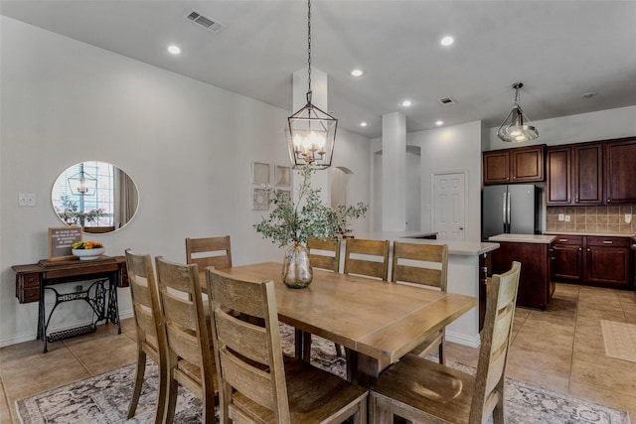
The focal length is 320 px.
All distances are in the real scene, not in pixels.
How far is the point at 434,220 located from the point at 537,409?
4.99 m

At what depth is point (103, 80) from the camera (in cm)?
345

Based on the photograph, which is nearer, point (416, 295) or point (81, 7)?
point (416, 295)

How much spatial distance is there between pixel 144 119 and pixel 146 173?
62 cm

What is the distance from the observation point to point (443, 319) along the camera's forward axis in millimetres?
1380

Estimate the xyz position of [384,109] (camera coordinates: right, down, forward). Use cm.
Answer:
(110, -171, 537)

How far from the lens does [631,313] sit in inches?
151

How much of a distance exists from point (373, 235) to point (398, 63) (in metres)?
2.13

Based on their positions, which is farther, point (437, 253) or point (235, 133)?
point (235, 133)

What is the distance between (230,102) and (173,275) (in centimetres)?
368

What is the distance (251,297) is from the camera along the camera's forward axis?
109cm

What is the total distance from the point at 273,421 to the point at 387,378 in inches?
21.3

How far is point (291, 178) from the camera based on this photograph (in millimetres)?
5465

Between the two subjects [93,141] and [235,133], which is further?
[235,133]

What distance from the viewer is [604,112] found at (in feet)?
18.0

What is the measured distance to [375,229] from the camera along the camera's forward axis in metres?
7.70

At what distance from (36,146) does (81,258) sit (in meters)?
1.15

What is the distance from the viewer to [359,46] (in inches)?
130

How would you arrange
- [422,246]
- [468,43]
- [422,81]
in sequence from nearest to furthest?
[422,246], [468,43], [422,81]

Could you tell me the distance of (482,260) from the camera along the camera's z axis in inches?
120

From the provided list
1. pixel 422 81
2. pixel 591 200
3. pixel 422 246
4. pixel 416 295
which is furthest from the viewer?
pixel 591 200

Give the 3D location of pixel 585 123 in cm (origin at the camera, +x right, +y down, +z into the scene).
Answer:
(470, -155, 563)

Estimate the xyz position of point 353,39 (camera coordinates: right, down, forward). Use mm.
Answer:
(349, -1709, 3174)
